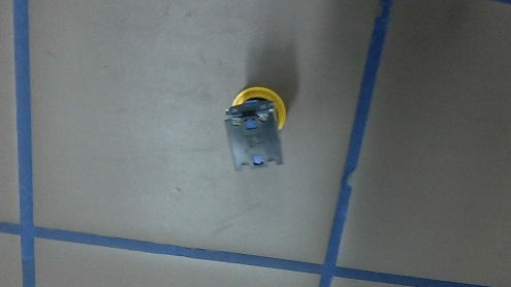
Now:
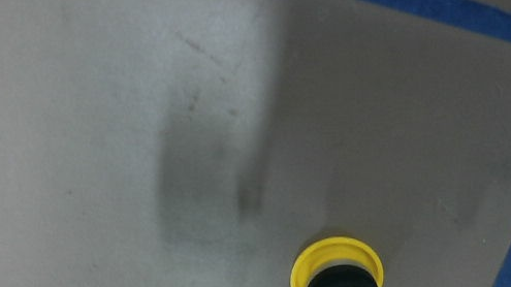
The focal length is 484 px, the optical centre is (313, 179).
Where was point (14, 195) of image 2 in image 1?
[67, 54]
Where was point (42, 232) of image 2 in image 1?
[83, 76]
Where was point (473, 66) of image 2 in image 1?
out of view
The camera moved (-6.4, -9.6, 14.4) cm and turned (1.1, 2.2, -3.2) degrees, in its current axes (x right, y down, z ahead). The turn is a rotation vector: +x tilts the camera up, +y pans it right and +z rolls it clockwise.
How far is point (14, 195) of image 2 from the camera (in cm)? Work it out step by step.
Match in image 1: (67, 54)
Lens distortion: small
Without the rotation = (67, 54) rotated by (-1.1, -2.2, 3.2) degrees = (52, 47)
Disparity in y = 47 − 195 = -148 px
Pixels from centre = 47 − 179 = -132 px
Depth = (focal length × move down − pixels from centre × move ahead) ÷ disparity = (484 × (-9.6) − (-132) × 14.4) ÷ (-148) = (-4646.4 − (-1900.8)) ÷ (-148) = -2745.6 ÷ (-148) = 18.6 cm
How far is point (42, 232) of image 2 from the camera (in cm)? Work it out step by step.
Match in image 1: (83, 76)
Lens distortion: small
Without the rotation = (83, 76) rotated by (-1.1, -2.2, 3.2) degrees = (67, 70)
Disparity in y = 70 − 232 = -162 px
Pixels from centre = 70 − 179 = -109 px
Depth = (focal length × move down − pixels from centre × move ahead) ÷ disparity = (484 × (-9.6) − (-109) × 14.4) ÷ (-162) = (-4646.4 − (-1569.6)) ÷ (-162) = -3076.8 ÷ (-162) = 19.0 cm
